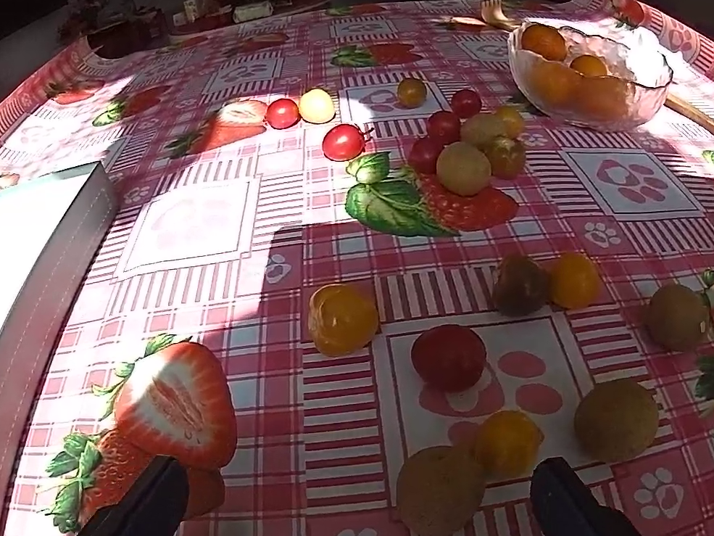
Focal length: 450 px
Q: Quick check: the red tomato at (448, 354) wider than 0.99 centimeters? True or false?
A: True
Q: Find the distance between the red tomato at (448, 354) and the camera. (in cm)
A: Roughly 13.6 centimeters.
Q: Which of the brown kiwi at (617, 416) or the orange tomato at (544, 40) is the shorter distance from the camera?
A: The closer one is the brown kiwi.
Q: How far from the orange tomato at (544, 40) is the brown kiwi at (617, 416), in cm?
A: About 27.8 centimeters apart.
